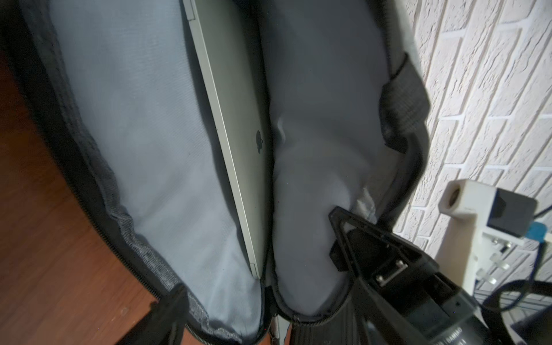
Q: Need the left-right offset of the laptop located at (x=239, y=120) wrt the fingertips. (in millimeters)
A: 35 left
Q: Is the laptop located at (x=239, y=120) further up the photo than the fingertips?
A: yes
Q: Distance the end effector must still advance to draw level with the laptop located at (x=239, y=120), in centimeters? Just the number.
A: 14.3
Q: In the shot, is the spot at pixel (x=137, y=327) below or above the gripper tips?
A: below
